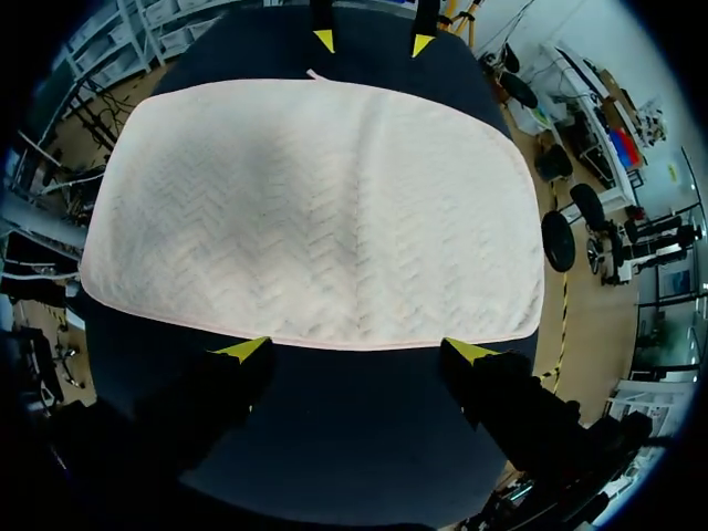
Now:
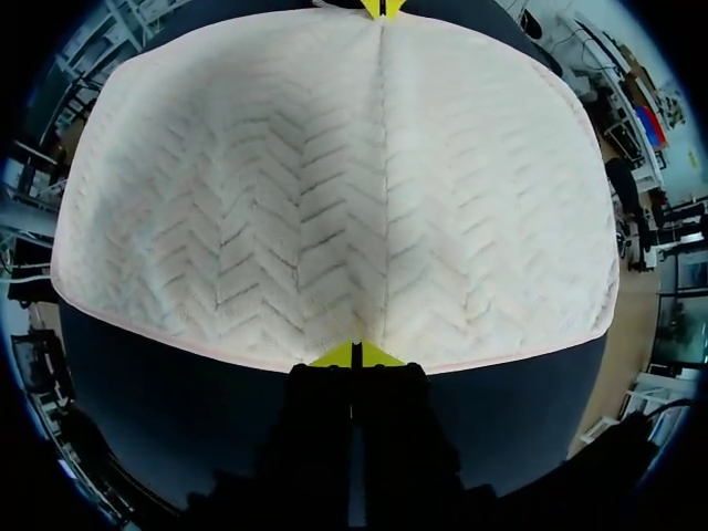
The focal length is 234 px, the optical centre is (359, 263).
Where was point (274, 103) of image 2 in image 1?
[281, 159]
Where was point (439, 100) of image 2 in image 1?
[398, 163]
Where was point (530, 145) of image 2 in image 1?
[467, 195]
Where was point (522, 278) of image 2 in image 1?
[444, 292]
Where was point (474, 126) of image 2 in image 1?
[420, 184]
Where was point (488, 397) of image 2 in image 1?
[419, 374]
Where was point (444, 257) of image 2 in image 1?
[385, 276]
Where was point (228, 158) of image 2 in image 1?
[249, 199]
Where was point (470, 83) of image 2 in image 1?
[427, 145]
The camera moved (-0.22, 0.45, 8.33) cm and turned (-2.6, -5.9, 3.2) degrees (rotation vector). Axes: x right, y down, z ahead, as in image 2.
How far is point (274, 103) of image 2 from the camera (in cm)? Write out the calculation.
Match in image 1: (281, 159)
Lens distortion: too large to triangulate
Depth ≈ 13.2 cm
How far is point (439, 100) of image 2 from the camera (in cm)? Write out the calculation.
Match in image 1: (398, 163)
Lens distortion: too large to triangulate
Depth ≈ 13.7 cm
